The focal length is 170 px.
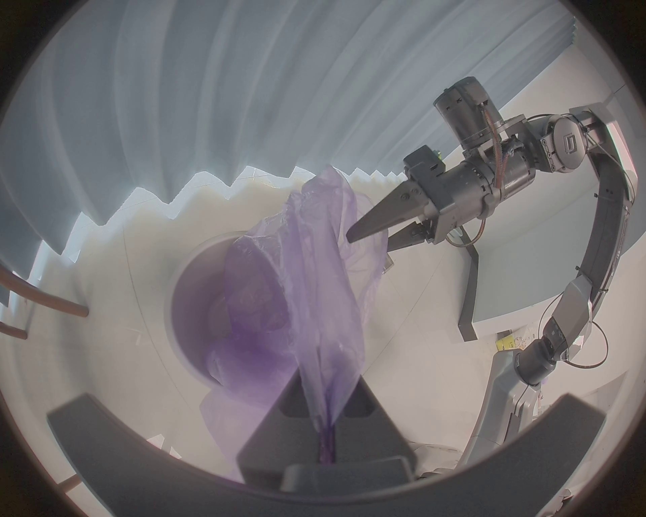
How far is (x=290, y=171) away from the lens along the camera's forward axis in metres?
0.617

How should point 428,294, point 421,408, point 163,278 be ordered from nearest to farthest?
point 163,278 → point 421,408 → point 428,294

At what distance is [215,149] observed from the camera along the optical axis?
40.0 cm

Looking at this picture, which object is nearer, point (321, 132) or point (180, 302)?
point (180, 302)

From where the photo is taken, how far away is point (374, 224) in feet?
0.449

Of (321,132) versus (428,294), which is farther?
(428,294)

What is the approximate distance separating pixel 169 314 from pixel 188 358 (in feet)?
0.183

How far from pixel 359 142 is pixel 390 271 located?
60.7cm

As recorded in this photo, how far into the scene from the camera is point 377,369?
514mm

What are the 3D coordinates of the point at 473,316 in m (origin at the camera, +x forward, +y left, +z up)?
(0.846, -0.940, -0.357)

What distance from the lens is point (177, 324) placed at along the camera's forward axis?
166mm

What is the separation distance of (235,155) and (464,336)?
1.459 meters

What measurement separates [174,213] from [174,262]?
161 millimetres

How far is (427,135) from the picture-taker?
79.9 cm

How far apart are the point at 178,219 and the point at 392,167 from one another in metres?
1.192

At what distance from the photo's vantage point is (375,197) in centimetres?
95.5

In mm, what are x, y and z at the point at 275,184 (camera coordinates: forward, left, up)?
(642, 191, 298)

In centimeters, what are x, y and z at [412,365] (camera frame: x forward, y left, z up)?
(59.3, -36.5, -43.0)

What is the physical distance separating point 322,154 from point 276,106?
28.8 cm

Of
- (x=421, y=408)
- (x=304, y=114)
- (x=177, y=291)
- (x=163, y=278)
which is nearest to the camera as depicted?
(x=177, y=291)

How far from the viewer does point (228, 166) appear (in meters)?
0.440

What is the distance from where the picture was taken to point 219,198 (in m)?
0.504

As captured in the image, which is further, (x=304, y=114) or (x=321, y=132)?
(x=321, y=132)
